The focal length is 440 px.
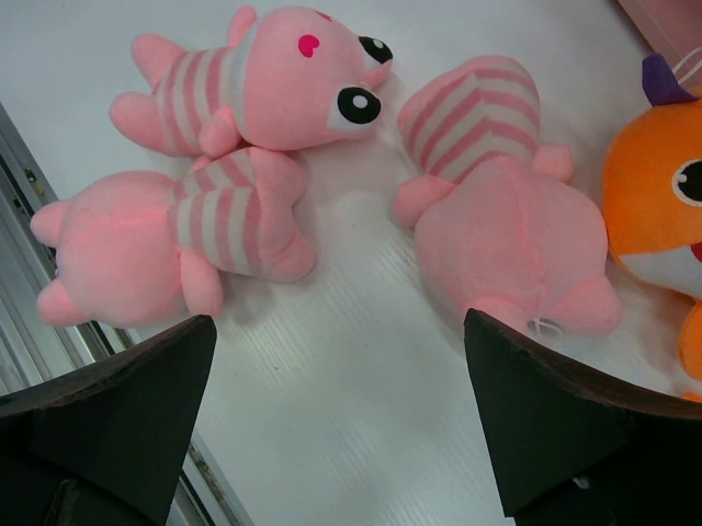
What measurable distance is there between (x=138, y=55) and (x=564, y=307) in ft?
1.16

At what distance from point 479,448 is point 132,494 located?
25.0cm

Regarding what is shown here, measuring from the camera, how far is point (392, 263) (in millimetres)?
326

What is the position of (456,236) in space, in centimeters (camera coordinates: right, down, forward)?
(5.9, -1.7, 24.7)

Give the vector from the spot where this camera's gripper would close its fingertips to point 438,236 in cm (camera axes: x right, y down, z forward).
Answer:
(5.6, -3.7, 10.8)

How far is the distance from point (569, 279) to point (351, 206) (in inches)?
6.58

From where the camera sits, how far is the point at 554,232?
0.776 ft

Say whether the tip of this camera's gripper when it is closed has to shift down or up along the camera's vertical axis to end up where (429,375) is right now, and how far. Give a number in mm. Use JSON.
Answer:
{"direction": "down", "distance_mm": 58}

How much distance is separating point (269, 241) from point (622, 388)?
23.4cm

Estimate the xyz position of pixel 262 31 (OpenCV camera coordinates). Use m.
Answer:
(-0.060, -0.156, 0.285)

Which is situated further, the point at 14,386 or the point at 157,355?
the point at 14,386

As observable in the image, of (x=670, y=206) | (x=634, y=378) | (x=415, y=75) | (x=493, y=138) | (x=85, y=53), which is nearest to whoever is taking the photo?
(x=670, y=206)

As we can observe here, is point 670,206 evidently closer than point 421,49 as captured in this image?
Yes

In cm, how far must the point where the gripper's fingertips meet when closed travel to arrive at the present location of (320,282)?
18.5

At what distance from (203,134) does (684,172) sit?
0.29 meters

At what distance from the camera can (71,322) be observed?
0.30m

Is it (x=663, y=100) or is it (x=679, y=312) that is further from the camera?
(x=679, y=312)

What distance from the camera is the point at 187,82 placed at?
31.3 cm

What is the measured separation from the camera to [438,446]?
0.30 meters

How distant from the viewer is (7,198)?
40.5 cm

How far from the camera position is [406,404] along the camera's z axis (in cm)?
30.5

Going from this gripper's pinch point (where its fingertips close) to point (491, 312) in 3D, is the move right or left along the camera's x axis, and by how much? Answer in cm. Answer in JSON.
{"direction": "right", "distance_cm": 8.1}

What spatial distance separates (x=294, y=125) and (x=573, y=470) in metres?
0.26

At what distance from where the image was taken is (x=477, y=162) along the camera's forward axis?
262 millimetres

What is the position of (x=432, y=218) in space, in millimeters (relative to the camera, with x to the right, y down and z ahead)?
(49, -29, 266)

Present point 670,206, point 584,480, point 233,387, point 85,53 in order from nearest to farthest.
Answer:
point 584,480, point 670,206, point 233,387, point 85,53

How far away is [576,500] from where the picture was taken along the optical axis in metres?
0.07
